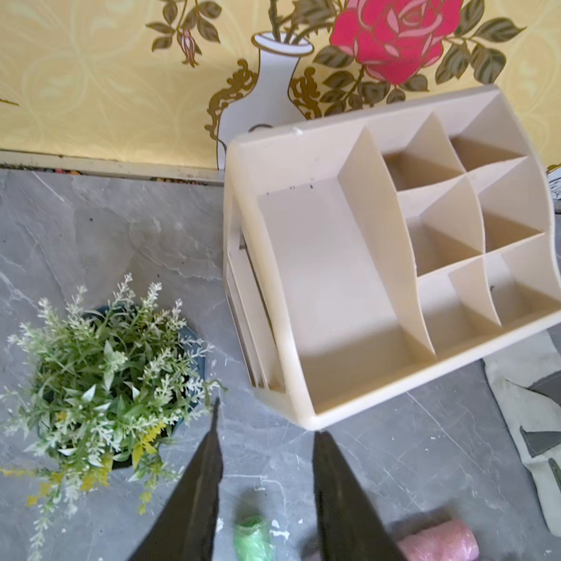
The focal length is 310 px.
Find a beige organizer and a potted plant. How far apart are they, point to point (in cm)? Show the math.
Beige organizer: at (392, 271), depth ≈ 20.8 cm
Potted plant: at (83, 406), depth ≈ 21.7 cm
Offset across the image ≈ 22.7 cm
Depth offset = 21.7 - 20.8 = 0.9 cm
Distance = sqrt(offset across the image^2 + depth offset^2) = sqrt(22.7^2 + 0.9^2) = 22.7 cm
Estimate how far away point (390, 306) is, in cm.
21.8
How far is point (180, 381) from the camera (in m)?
0.249
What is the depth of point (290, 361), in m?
0.166
